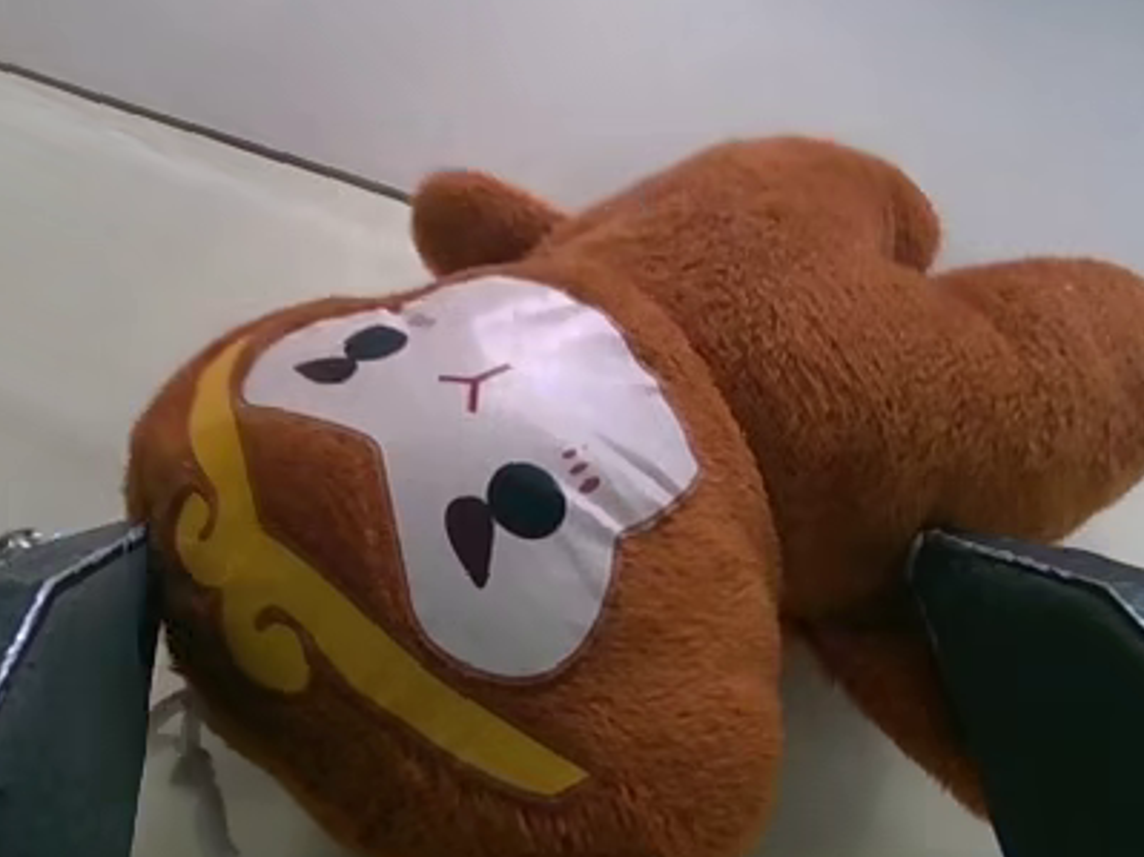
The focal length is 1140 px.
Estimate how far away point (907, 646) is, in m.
0.10
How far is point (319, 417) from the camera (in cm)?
9.7
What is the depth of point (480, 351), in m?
0.10
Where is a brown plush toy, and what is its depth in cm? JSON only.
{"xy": [497, 523], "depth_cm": 9.4}
